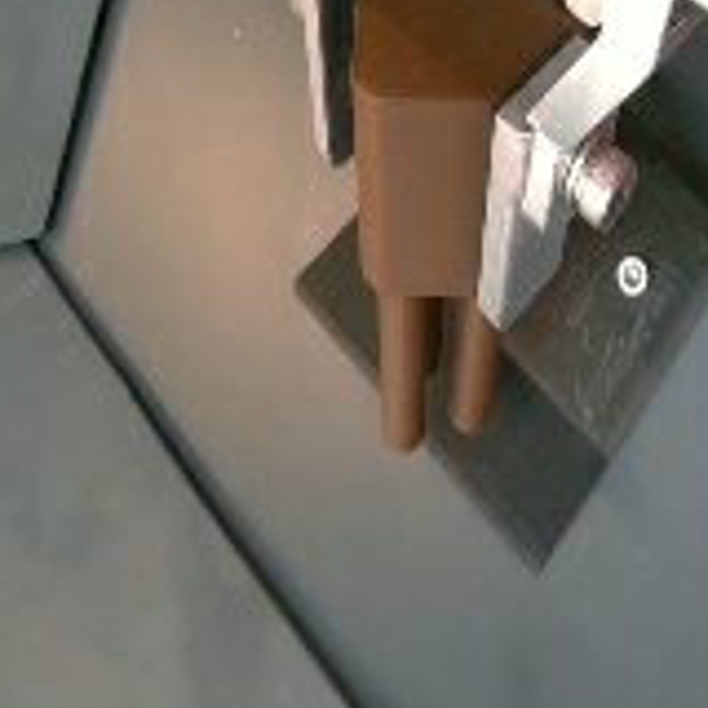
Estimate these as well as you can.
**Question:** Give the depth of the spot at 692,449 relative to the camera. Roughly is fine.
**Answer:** 0.23 m

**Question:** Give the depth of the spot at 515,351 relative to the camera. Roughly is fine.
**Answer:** 0.25 m

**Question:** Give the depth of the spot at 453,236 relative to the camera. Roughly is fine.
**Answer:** 0.12 m

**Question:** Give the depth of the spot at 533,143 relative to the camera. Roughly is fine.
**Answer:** 0.10 m

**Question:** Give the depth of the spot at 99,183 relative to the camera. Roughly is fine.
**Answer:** 0.38 m

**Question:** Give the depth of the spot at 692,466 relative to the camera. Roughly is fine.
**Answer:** 0.23 m

